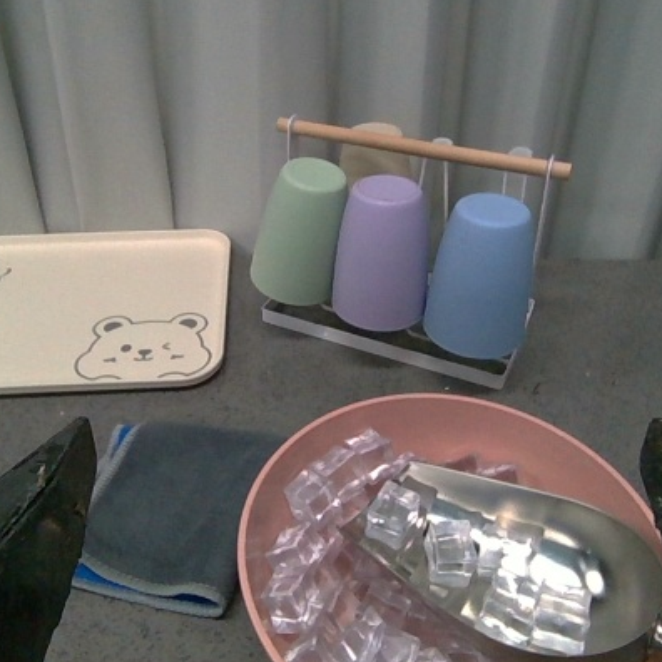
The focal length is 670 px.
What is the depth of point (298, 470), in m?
0.363
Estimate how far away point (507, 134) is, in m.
0.691
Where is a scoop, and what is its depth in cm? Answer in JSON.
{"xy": [517, 564], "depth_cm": 31.0}
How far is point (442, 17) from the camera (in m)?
0.629
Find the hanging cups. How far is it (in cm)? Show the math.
Position in the image: (381, 253)
Edge pixels: (374, 331), (392, 175)
Span in pixels = sqrt((392 - 374)**2 + (331 - 175)**2) = 157 px
Physical span ~ 12.3 cm
Depth = focal length * physical span / span in pixels = 670 * 12.3 / 157 = 52.5 cm
